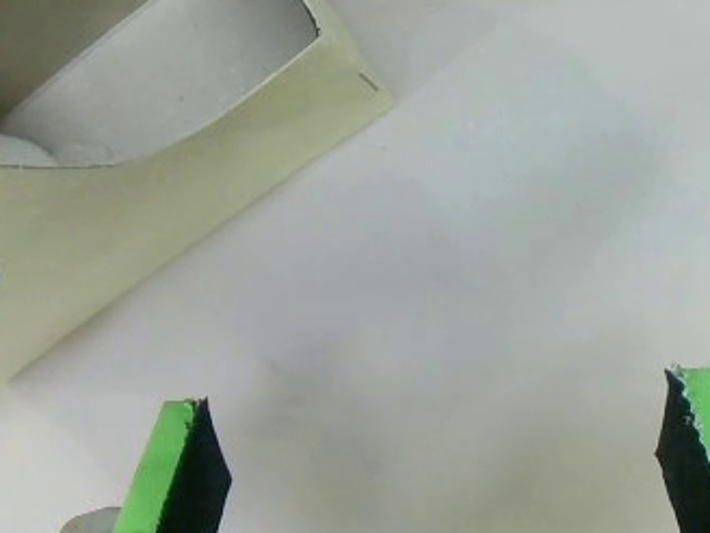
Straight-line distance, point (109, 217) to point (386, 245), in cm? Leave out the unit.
9

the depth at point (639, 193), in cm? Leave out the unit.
23

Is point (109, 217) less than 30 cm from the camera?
Yes.

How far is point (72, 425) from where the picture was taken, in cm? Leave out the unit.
28

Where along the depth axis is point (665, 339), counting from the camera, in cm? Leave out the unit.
23

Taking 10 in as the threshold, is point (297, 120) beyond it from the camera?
No.

